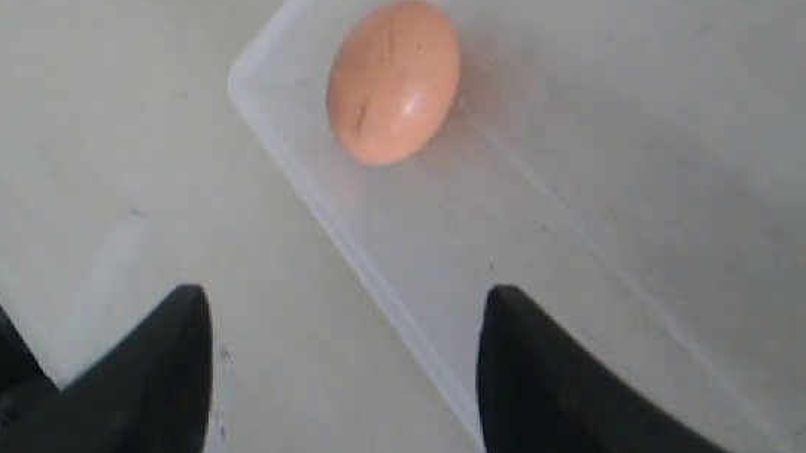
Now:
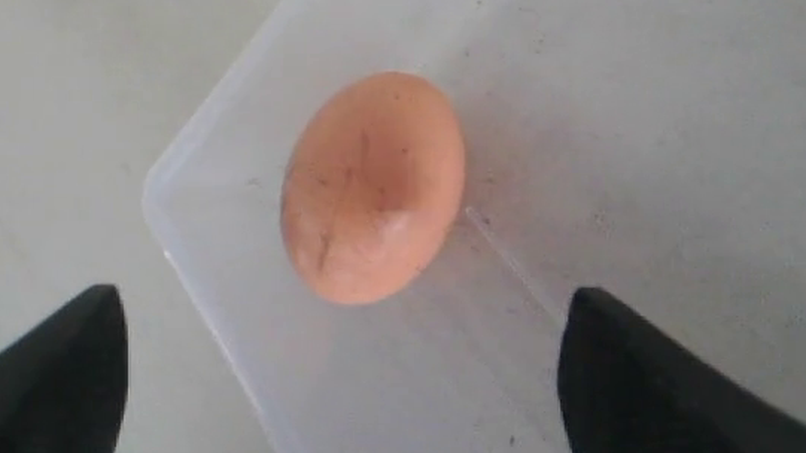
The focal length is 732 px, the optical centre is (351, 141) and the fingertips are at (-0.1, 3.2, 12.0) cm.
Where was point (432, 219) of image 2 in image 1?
[438, 98]
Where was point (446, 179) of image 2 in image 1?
[447, 70]
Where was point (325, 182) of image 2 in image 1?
[363, 69]
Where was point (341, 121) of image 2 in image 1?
[375, 29]
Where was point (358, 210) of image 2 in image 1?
[386, 88]
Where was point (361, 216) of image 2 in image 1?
[388, 92]
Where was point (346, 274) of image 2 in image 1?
[374, 139]
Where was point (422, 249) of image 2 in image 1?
[430, 120]
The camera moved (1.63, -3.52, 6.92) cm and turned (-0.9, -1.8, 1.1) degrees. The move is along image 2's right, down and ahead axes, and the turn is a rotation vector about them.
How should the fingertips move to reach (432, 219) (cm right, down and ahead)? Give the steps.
Same point in image 1: (438, 98)
Lens distortion: small
With the camera's turn undone = (438, 98) rotated by (0.9, 1.8, -1.1) degrees = (461, 84)
Parallax in y = 84 - 219 = -135 px
Pixels from centre = 84 - 141 = -57 px
Depth = (focal length · move down - pixels from centre · move ahead) / parallax = (732 · (-3.52) - (-57) · 6.92) / (-135) = (-2576.64 - (-394.44)) / (-135) = -2182.2 / (-135) = 16.2 cm
Right of the camera = (x - centre x) · depth / focal length = (432 - 351) · 16.2 / 732 = 1.8 cm
Down from the camera = (y - centre y) · depth / focal length = (219 - 141) · 16.2 / 732 = 1.7 cm
From the fingertips = (right, down, depth) - fingertips = (1.8, 1.7, 16.2) - (-0.1, 3.2, 12.0) = (1.9, -1.5, 4.2) cm
Between the fingers? no
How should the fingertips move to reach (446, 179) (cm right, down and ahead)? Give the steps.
Same point in image 1: (447, 70)
Lens distortion: small
With the camera's turn undone = (447, 70) rotated by (0.9, 1.8, -1.1) degrees = (469, 56)
Parallax in y = 56 - 179 = -123 px
Pixels from centre = 56 - 141 = -85 px
Depth = (focal length · move down - pixels from centre · move ahead) / parallax = (732 · (-3.52) - (-85) · 6.92) / (-123) = (-2576.64 - (-588.2)) / (-123) = -1988.44 / (-123) = 16.2 cm
Right of the camera = (x - centre x) · depth / focal length = (446 - 351) · 16.2 / 732 = 2.1 cm
Down from the camera = (y - centre y) · depth / focal length = (179 - 141) · 16.2 / 732 = 0.8 cm
From the fingertips = (right, down, depth) - fingertips = (2.1, 0.8, 16.2) - (-0.1, 3.2, 12.0) = (2.2, -2.4, 4.2) cm
Between the fingers? no
